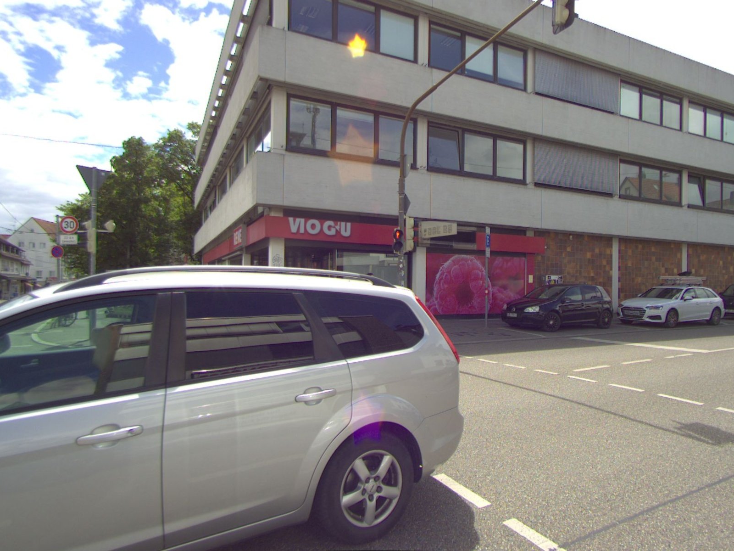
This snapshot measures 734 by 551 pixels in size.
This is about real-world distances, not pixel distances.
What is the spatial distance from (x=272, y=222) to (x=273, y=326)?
11.6 meters

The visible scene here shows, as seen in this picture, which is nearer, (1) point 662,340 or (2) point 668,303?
(1) point 662,340

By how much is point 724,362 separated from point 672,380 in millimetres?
2367

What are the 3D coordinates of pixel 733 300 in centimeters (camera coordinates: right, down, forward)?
(1570, 101, 1898)

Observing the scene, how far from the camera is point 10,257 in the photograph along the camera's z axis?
7671cm

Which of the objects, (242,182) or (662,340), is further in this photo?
(242,182)

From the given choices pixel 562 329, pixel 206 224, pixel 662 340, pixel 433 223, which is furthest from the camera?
pixel 206 224

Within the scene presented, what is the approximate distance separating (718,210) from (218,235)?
2819 centimetres

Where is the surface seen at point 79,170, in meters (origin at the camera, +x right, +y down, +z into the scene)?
(-7.60, -2.67, 12.14)

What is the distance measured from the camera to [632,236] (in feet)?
70.1

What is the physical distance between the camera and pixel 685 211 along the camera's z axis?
2222 centimetres

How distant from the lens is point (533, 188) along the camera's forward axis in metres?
18.1

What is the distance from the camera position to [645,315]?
51.5ft

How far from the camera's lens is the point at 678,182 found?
75.4 ft

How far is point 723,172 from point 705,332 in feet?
53.9

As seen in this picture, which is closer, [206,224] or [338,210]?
[338,210]

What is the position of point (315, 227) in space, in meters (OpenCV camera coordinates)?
(-1.62, -1.48, 14.39)

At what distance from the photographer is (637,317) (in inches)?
628

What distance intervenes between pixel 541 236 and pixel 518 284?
2174 mm

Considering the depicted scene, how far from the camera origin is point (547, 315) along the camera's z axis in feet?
45.5

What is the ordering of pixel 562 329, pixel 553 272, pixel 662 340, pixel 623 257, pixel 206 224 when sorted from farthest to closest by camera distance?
pixel 206 224 → pixel 623 257 → pixel 553 272 → pixel 562 329 → pixel 662 340

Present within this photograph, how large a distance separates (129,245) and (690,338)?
43.7 meters

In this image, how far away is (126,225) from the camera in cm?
3956
